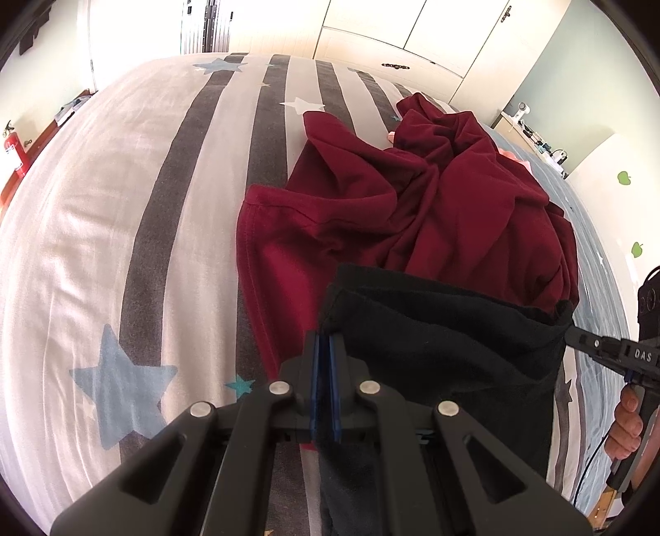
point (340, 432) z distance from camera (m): 0.064
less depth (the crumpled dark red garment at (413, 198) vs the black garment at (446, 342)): black garment
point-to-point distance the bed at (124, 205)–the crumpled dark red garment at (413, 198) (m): 0.295
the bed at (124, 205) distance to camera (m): 0.185
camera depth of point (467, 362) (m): 0.123
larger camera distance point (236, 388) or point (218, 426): point (236, 388)
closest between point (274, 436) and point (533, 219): point (274, 436)
